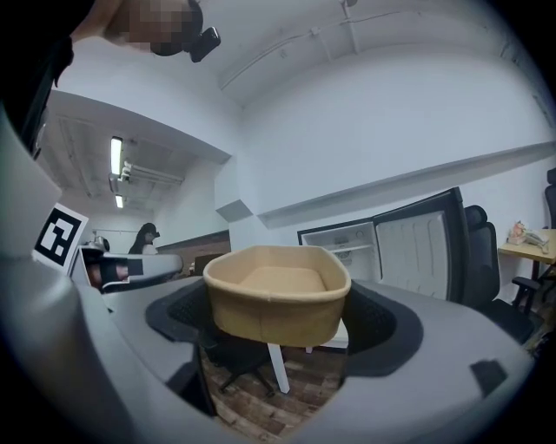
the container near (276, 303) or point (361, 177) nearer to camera The container near (276, 303), it seems.
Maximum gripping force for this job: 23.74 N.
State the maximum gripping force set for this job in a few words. 23.74 N
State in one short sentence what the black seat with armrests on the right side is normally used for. It is normally used for sitting on at a desk.
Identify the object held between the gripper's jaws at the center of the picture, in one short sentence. It is an empty tan container with an open top.
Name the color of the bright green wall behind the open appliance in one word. White
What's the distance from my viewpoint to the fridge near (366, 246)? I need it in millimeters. Estimated at 598 mm.
